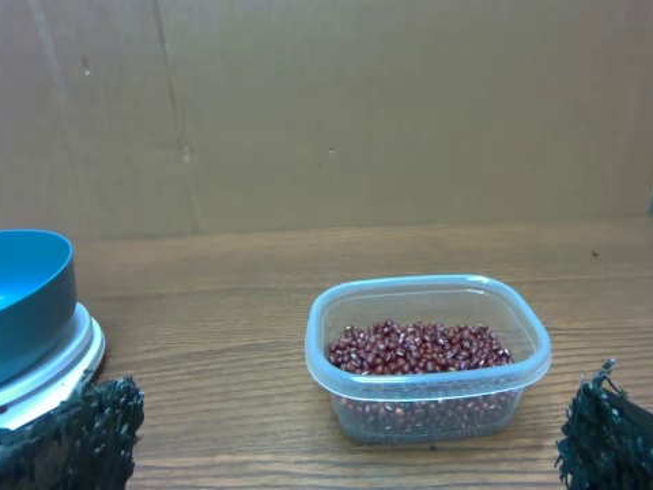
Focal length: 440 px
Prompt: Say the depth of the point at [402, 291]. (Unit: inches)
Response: Estimated at 13.7 inches.

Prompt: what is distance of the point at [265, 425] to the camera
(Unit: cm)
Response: It's about 32.2 centimeters away.

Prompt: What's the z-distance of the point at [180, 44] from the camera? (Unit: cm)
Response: Approximately 53.6 centimeters.

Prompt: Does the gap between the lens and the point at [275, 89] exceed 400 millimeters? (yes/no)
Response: yes

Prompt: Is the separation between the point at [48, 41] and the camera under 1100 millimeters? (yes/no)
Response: yes

